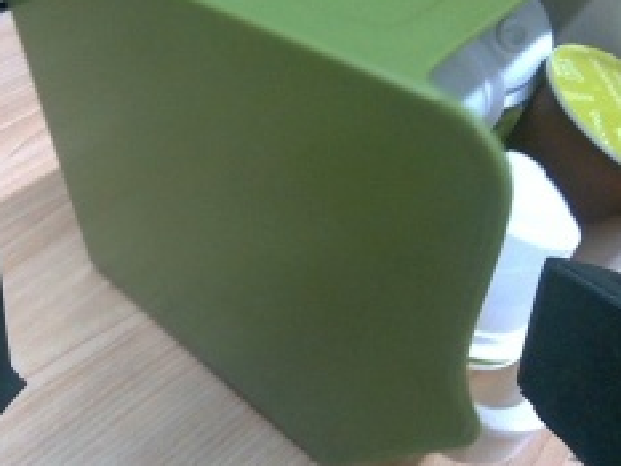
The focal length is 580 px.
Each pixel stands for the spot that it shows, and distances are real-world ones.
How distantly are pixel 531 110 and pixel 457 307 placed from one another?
0.306 ft

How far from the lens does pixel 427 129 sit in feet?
0.27

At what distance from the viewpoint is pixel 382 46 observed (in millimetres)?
89

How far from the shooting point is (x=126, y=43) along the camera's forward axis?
120 mm

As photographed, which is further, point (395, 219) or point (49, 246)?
point (49, 246)

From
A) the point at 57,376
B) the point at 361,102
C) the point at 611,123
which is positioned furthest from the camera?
the point at 57,376

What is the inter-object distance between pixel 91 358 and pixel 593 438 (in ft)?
0.52

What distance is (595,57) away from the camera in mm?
183

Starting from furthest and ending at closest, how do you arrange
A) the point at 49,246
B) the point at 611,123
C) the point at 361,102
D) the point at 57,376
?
the point at 49,246, the point at 57,376, the point at 611,123, the point at 361,102

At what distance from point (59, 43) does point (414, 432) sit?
125mm

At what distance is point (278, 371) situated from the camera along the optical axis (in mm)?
155

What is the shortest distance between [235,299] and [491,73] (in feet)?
0.29

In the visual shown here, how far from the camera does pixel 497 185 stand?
0.08 m

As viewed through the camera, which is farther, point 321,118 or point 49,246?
point 49,246

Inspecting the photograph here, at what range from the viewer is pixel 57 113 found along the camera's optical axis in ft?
0.54

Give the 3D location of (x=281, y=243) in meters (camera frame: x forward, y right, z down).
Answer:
(0.122, -0.006, 0.002)

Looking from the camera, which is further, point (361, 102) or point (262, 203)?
point (262, 203)

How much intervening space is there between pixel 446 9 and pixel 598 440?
67mm

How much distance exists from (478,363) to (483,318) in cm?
1.0

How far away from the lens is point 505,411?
122 mm

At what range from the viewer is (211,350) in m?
0.18

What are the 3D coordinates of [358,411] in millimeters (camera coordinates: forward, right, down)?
(138, 11, 42)

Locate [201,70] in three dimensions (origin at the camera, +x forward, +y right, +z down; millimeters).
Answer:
(109, -21, -31)
